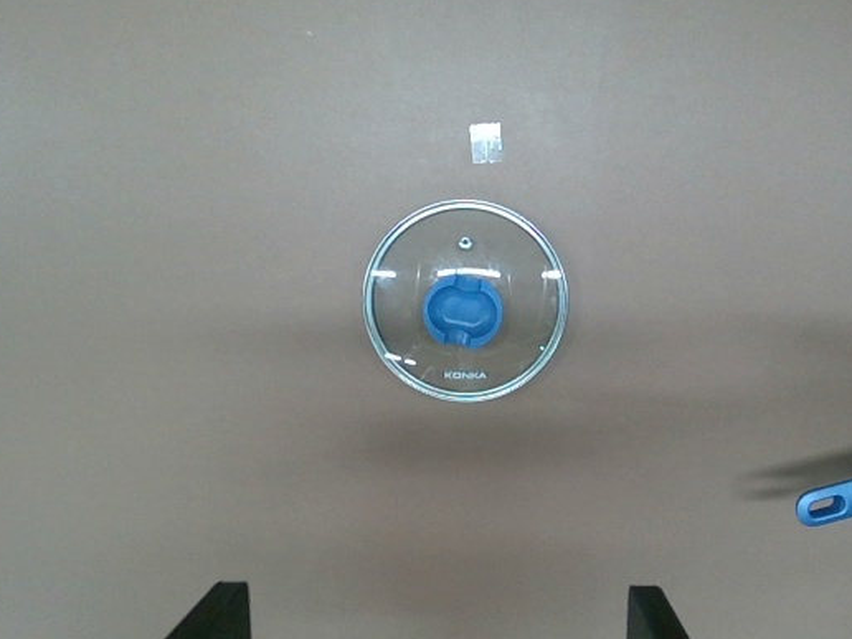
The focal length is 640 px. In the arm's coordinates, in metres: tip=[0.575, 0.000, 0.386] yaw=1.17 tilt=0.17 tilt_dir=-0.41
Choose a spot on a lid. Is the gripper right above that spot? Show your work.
Lid: pixel (464, 299)
Where the gripper would land: (469, 326)
Gap right in the image ~ -0.003 m
Gap up in the image ~ 0.019 m
Image right, in the arm's axes = (cos(yaw), sin(yaw)) = (cos(1.17), sin(1.17)) = (0.390, 0.921)
Image up, in the arm's axes = (-sin(yaw), cos(yaw)) = (-0.921, 0.390)
Move = gap right * image right + gap up * image up = -0.003 * (0.390, 0.921) + 0.019 * (-0.921, 0.390) = (-0.019, 0.005) m
New position = tip + move = (0.575, 0.000) + (-0.019, 0.005) = (0.556, 0.005) m
Distance to move = sqrt((-0.019)**2 + 0.005**2) = 0.01965 m
Lined up (within 0.02 m)? 0.01965 < 0.02, so yes
